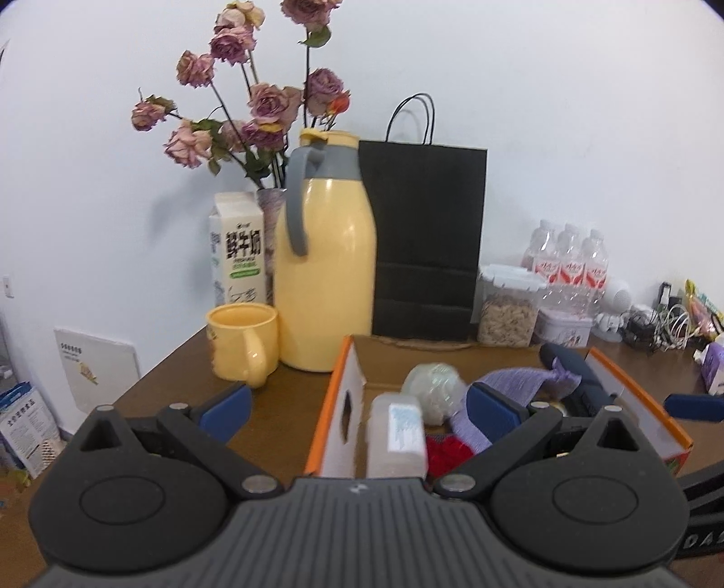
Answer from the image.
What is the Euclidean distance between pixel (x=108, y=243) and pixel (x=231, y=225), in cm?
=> 52.1 centimetres
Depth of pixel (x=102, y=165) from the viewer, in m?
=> 0.645 metres
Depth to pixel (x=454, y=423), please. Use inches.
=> 12.4 inches
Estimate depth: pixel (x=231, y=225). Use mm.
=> 477 millimetres
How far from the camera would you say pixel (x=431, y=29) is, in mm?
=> 506 millimetres
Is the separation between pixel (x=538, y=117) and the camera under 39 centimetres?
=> no
